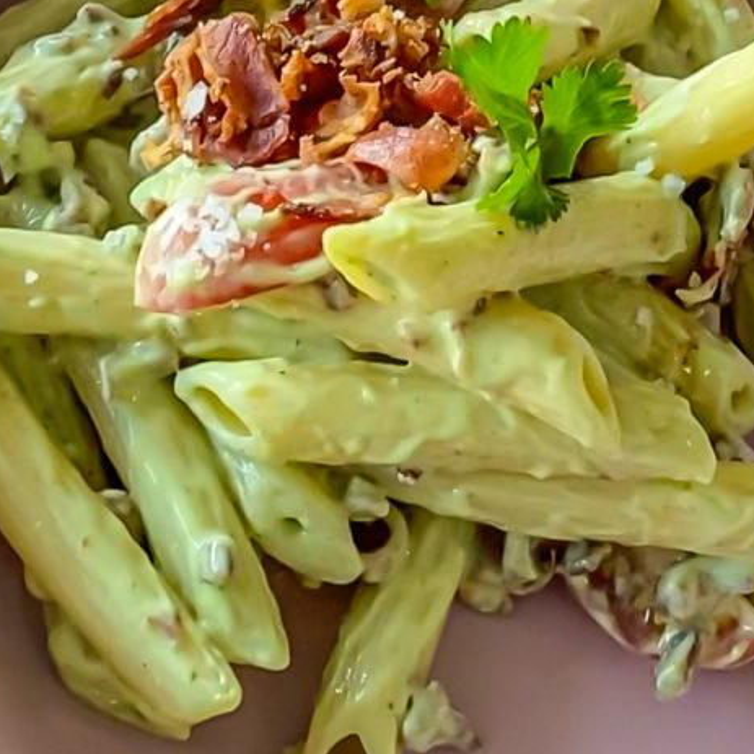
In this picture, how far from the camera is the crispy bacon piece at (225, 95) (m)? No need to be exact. The camera is 0.23 meters from the crispy bacon piece at (225, 95).
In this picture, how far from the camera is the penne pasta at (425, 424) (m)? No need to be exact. The camera is 0.22 meters from the penne pasta at (425, 424).
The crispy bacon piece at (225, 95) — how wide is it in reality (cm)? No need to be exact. Close to 1 centimeter.
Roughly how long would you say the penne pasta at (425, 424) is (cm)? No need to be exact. 5 centimeters or so.
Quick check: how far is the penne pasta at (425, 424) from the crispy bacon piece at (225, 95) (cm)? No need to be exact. 4 centimeters or so.
